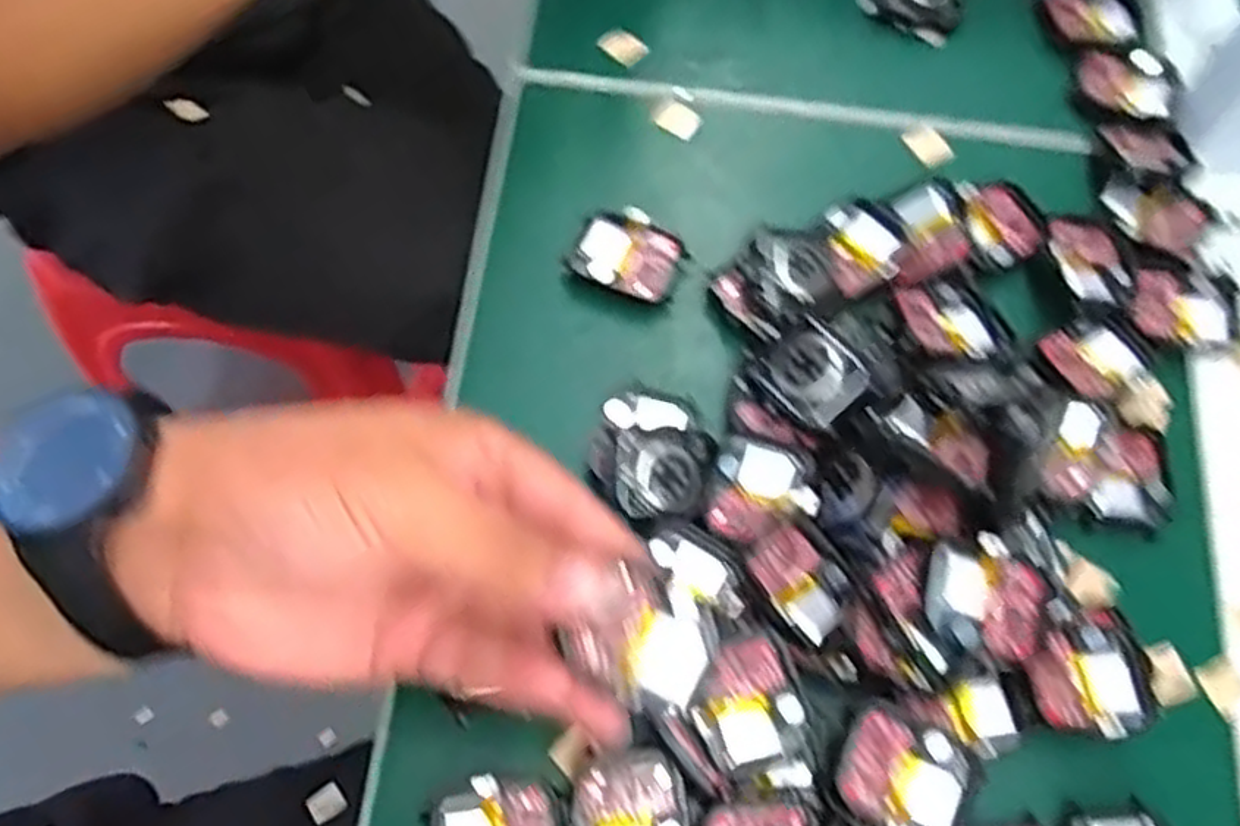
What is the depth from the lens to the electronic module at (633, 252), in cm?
40.2
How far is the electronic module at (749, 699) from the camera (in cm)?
31.7
